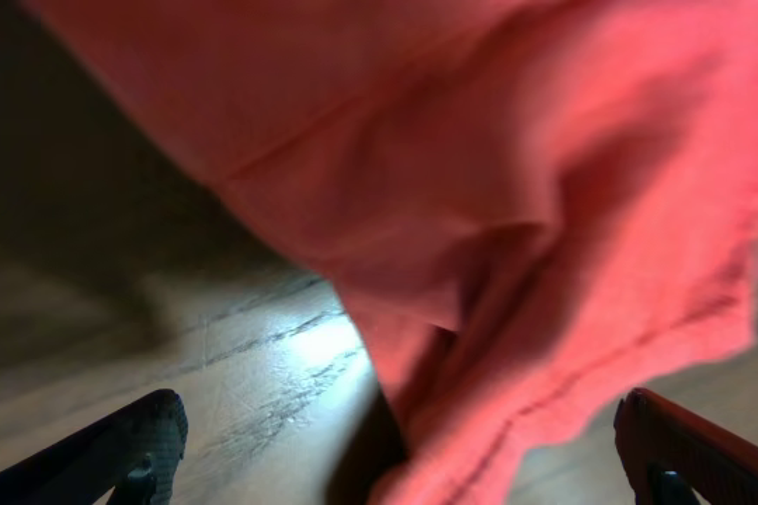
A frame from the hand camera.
forward distance from the jaw tips along the gripper's axis to the red fabric at [504, 156] = 3 cm
the red fabric at [504, 156] height off gripper centerline, wrist view = Up by 5 cm
the red fabric at [504, 156] left/right of gripper = Right
